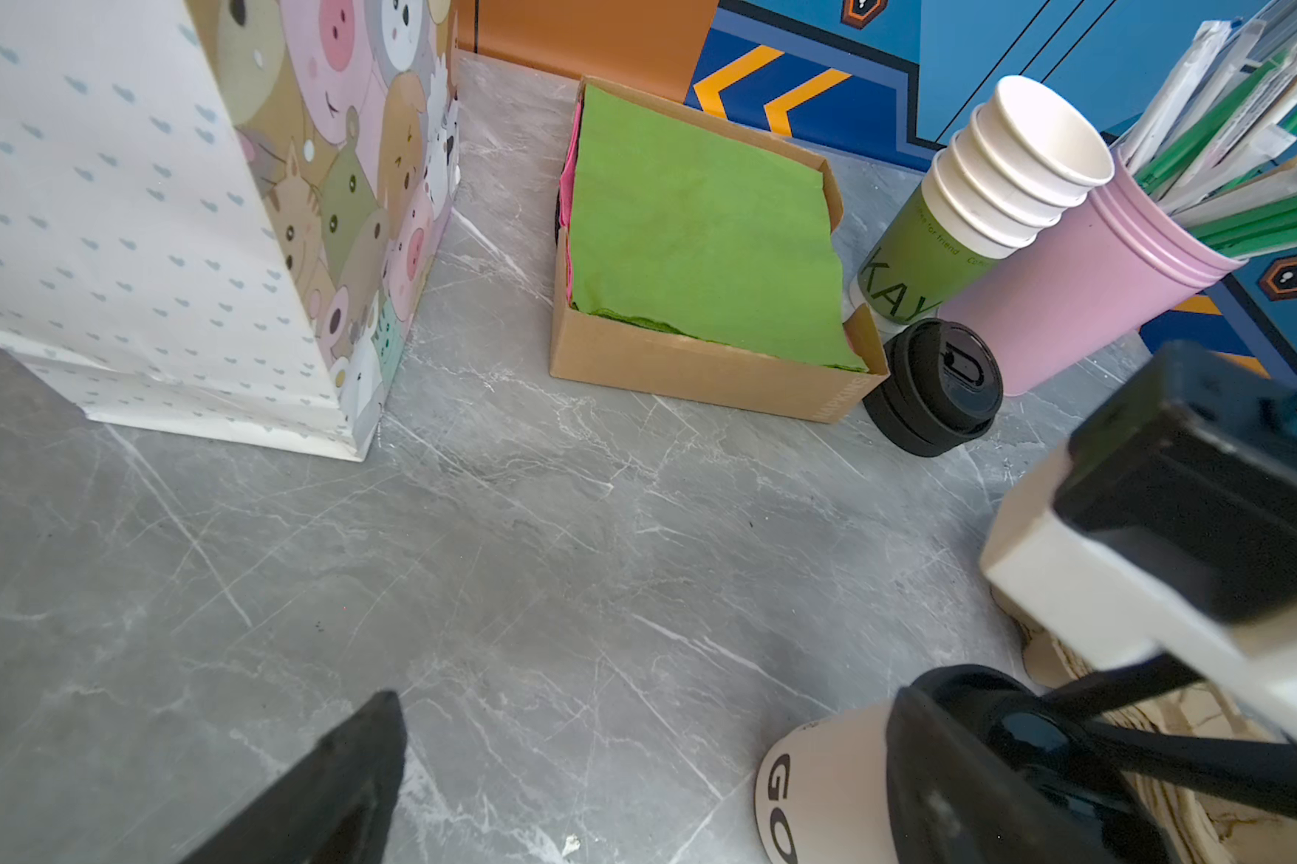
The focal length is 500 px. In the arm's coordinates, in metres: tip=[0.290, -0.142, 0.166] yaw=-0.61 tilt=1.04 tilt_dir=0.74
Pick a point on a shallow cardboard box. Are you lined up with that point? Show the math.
Shallow cardboard box: pixel (605, 352)
Spot straight below the gripper: (535, 733)
Error right in the picture ≈ 0.014 m
Error up in the picture ≈ 0.176 m
Picture right, in the arm's axes = (cos(yaw), sin(yaw)) = (cos(-0.61), sin(-0.61)) = (0.820, -0.573)
Picture up, in the arm's axes = (-sin(yaw), cos(yaw)) = (0.573, 0.820)
Move = error right × picture right + error up × picture up = 0.014 × (0.820, -0.573) + 0.176 × (0.573, 0.820) = (0.112, 0.136) m
Target = tip + move = (0.290, -0.142) + (0.112, 0.136) = (0.402, -0.006) m
Distance to move = √(0.112² + 0.136²) = 0.176 m
Lined up (within 0.02 m)? 0.176 ≥ 0.02, so no
